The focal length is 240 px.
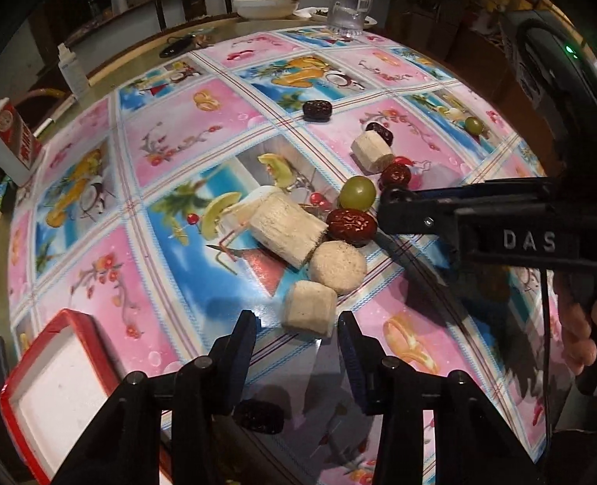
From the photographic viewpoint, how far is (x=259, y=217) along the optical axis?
0.129 meters

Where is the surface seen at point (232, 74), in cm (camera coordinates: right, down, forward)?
(-8.1, -20.9, 23.6)

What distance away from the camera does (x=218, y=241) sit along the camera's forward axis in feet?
0.485

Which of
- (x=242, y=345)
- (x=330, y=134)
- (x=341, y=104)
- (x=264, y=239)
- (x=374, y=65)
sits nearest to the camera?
(x=242, y=345)

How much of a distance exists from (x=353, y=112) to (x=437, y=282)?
175 millimetres

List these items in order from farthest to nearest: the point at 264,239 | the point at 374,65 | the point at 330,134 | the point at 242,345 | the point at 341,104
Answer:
the point at 374,65
the point at 341,104
the point at 330,134
the point at 264,239
the point at 242,345

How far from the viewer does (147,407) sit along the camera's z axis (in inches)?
1.91

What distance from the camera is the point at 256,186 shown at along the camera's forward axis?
16.6cm

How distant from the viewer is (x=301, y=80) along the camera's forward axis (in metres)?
0.233

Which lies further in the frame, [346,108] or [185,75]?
[185,75]

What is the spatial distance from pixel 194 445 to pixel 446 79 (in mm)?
511

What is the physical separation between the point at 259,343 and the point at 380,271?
0.086m

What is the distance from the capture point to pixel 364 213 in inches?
5.74

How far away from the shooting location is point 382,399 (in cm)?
5.8

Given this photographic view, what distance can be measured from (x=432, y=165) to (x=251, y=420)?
0.781ft

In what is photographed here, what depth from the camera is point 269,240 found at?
0.420 feet

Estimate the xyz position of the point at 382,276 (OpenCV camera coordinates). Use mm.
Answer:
(53, 21, 145)

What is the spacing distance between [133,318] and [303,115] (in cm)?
21.6

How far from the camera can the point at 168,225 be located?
0.151 m

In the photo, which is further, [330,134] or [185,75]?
[185,75]

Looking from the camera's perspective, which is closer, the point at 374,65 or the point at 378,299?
the point at 378,299

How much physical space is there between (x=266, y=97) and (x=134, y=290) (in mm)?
213

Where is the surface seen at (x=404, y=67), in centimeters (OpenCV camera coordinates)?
(17.1, -28.9, 28.6)
